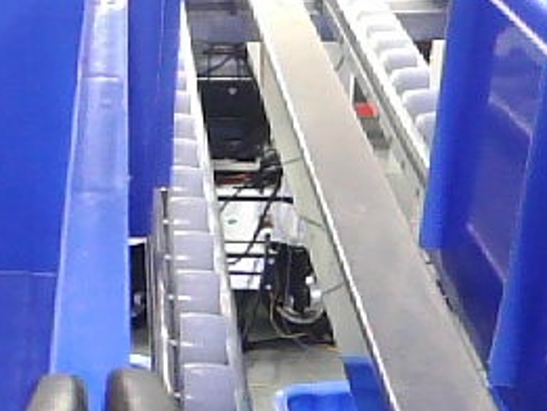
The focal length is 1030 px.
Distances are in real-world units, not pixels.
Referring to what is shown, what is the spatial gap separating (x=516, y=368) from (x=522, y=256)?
0.051 m

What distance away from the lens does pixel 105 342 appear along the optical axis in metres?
0.200

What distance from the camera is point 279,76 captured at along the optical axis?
68.3cm

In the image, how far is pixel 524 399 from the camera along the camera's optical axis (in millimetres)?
423

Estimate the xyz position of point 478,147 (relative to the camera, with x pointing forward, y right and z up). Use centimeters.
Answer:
(47.0, 8.7, 2.5)

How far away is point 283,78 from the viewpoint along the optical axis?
679 mm

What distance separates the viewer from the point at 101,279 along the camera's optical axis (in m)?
0.219

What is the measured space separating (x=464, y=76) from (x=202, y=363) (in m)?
0.170

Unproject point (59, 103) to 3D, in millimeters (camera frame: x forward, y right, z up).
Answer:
(439, -92, 44)

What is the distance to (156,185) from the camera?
0.525m

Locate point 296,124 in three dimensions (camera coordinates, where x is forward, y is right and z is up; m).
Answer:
(0.623, 0.013, 0.048)

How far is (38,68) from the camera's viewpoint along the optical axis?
1.410 ft

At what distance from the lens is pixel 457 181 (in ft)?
1.620

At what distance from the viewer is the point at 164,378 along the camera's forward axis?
1.484ft

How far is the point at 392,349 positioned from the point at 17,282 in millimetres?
173
